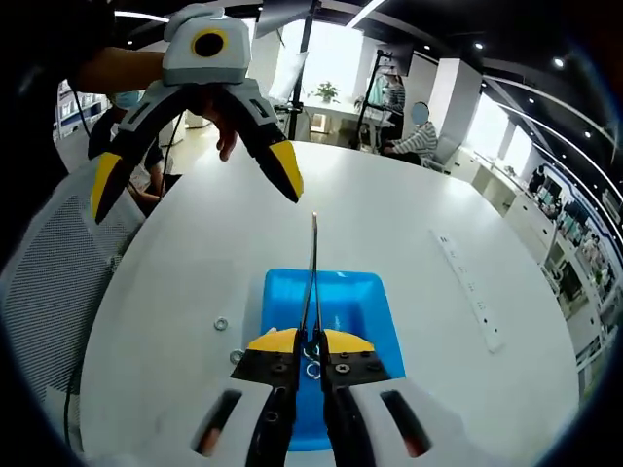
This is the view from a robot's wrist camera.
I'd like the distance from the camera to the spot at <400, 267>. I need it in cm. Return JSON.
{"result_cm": 30.7}
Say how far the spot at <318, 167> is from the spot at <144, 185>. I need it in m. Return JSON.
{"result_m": 0.757}
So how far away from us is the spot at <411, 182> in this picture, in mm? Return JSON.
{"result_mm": 594}
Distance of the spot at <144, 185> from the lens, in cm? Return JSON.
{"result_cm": 64.9}
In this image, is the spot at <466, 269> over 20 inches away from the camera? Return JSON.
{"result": false}
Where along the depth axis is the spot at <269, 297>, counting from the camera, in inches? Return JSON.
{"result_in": 7.0}
